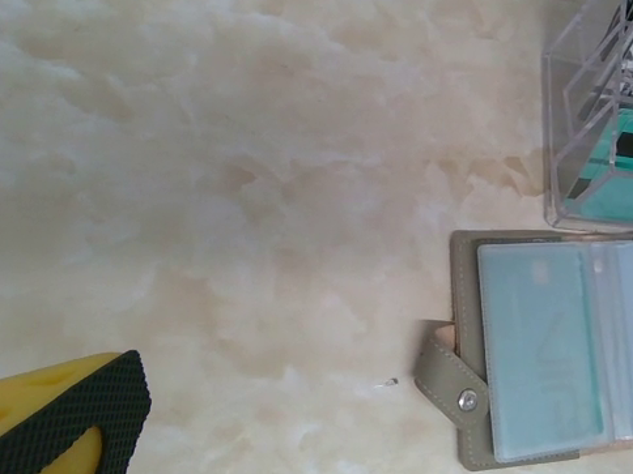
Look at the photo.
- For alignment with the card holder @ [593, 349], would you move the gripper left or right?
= right
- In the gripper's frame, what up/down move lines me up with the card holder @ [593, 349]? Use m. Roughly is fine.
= 0.10 down
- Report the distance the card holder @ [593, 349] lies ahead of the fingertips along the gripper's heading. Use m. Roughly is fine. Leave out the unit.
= 0.12
